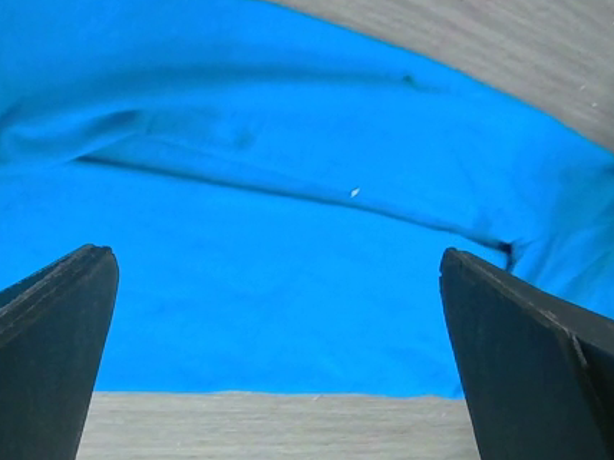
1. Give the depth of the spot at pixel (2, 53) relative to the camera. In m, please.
Its depth is about 0.234 meters.
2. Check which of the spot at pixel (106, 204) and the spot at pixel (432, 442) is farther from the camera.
Farther: the spot at pixel (432, 442)
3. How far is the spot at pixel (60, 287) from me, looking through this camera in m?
I'd say 0.111 meters.
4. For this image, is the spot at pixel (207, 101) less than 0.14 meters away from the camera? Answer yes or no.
No
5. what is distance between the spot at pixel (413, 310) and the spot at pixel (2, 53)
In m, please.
Straight line: 0.291 meters.
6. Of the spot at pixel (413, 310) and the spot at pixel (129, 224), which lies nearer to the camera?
the spot at pixel (129, 224)
